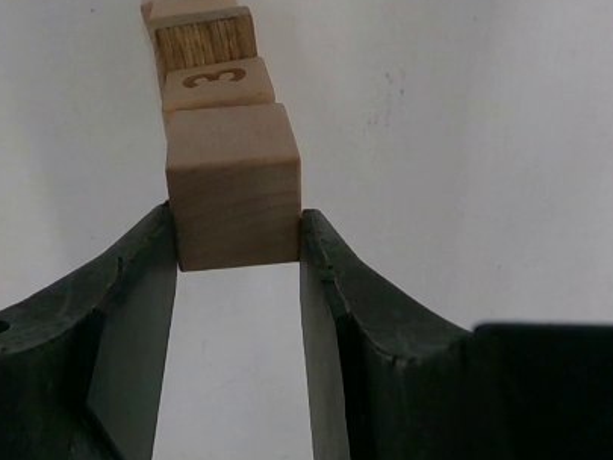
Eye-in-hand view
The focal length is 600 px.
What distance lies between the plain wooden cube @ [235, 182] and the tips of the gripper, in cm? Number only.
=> 1.5
